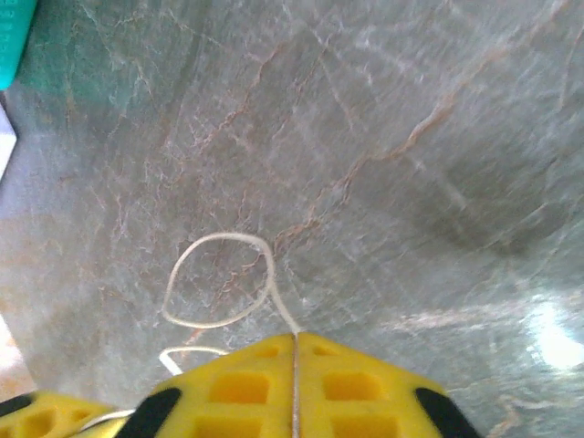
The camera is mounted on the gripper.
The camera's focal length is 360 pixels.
Q: Is point <330, 25> nearer to the point the photo was taken from than point <102, 207>? Format: JSON
A: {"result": true}
Q: Give me the range from the camera to point <224, 125>. Give it in centimeters. Format: JSON
A: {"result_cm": 15.2}
Q: I need to know if point <510, 84> is closer than 4 cm to the camera. Format: JSON
A: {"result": false}
Q: Would point <335, 388> be more than 10 cm from the camera in this shot? Format: JSON
A: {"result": false}
